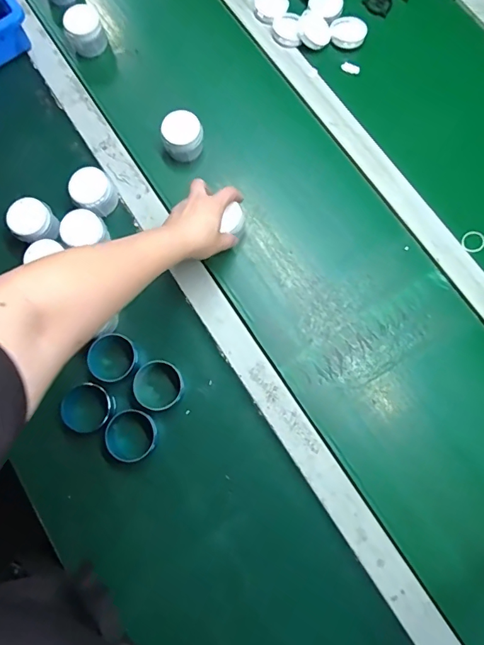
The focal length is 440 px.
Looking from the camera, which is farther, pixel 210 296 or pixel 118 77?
pixel 118 77

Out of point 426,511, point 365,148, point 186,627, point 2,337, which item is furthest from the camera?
point 365,148

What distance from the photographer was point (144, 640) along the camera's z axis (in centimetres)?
55.9

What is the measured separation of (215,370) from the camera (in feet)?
2.168

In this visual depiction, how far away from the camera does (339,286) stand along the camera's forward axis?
68.8cm

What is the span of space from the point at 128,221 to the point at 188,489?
1.416 feet

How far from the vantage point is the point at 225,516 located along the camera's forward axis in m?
0.606

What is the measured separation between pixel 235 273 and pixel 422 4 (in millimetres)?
621

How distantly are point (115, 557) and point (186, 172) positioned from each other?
0.597 metres

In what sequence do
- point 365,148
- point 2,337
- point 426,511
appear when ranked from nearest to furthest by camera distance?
1. point 2,337
2. point 426,511
3. point 365,148

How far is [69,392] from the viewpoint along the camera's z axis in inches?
24.76

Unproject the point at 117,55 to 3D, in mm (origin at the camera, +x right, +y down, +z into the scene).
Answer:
(-228, -488, 802)

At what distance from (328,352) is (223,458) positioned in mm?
219

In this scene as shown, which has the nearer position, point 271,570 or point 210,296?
point 271,570

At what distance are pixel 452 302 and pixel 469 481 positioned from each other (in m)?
0.262

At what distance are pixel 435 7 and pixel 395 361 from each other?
661 millimetres

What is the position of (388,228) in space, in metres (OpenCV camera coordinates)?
(0.238, -0.153, 0.711)

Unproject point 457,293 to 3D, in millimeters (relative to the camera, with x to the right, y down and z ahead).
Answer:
(333, -44, 676)

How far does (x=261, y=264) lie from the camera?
2.287 feet

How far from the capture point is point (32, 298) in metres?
0.337

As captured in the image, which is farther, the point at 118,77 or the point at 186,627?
the point at 118,77

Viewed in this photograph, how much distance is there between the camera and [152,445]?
62.8 cm

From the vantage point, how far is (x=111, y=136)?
748mm
